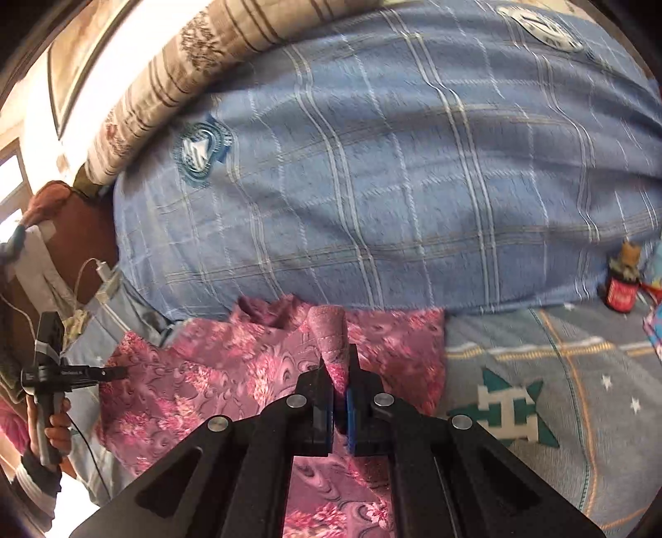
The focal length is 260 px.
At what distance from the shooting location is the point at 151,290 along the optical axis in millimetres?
546

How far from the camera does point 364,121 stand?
25.9 centimetres

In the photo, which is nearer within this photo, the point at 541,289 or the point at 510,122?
the point at 510,122

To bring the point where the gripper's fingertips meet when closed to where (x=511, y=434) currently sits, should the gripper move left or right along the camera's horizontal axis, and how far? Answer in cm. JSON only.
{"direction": "right", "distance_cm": 14.9}

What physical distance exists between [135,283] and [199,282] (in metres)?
0.301

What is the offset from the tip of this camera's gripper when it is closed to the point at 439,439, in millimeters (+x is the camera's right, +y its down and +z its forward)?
(31, 11, -67)

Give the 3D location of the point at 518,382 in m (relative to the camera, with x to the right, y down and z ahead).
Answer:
(0.177, 0.095, 0.186)

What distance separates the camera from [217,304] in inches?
18.59

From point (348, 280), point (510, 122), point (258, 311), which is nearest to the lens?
point (510, 122)

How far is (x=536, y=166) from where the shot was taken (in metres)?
0.201

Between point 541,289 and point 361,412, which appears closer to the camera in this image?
point 361,412

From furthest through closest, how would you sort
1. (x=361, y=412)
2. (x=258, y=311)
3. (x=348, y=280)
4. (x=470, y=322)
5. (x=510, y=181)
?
(x=258, y=311)
(x=348, y=280)
(x=470, y=322)
(x=510, y=181)
(x=361, y=412)

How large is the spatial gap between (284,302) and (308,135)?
24.9 centimetres

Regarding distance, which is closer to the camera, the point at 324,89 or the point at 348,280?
the point at 324,89

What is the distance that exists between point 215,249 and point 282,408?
1.355ft

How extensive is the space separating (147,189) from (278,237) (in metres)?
0.398

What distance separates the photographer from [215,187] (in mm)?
378

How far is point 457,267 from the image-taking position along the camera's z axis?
11.03 inches

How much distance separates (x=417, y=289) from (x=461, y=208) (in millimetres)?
115

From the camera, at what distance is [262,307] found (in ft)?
1.374

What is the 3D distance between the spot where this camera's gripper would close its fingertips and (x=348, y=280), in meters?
0.224

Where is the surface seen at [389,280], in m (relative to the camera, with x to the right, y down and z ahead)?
(0.071, -0.003, 0.324)

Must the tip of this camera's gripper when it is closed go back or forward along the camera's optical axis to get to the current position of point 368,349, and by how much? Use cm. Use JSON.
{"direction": "forward", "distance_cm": 14.6}

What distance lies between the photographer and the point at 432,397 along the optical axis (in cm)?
20.6

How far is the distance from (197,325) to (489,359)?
476mm

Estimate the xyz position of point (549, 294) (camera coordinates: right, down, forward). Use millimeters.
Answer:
(289, 15, 254)

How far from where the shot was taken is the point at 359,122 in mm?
262
